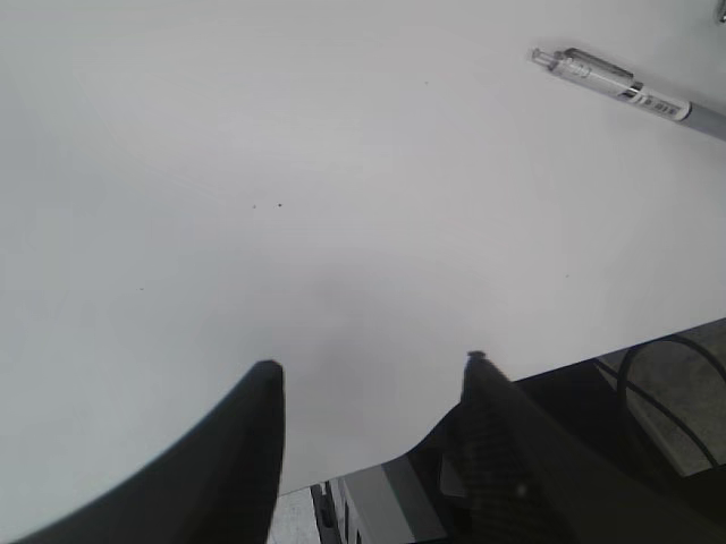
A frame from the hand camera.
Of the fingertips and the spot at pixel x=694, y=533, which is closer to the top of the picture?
The fingertips
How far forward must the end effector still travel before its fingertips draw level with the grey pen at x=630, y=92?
Around 21.4 centimetres
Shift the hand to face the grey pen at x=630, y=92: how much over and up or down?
Right 14.0 centimetres, up 4.5 centimetres
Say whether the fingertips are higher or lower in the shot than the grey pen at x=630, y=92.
Lower
